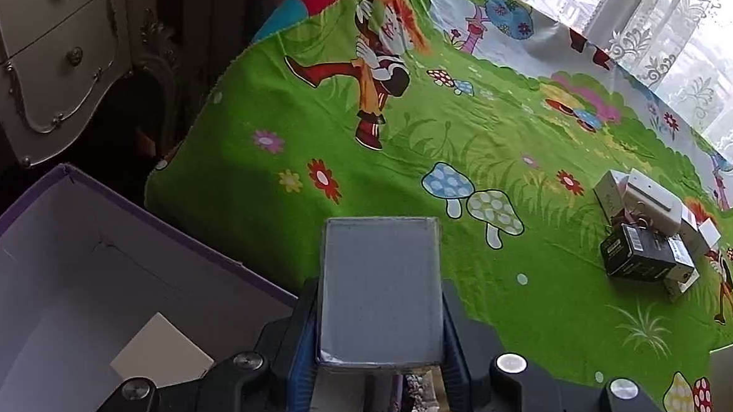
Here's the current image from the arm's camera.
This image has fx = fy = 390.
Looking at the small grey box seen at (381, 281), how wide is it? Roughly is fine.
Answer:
32 millimeters
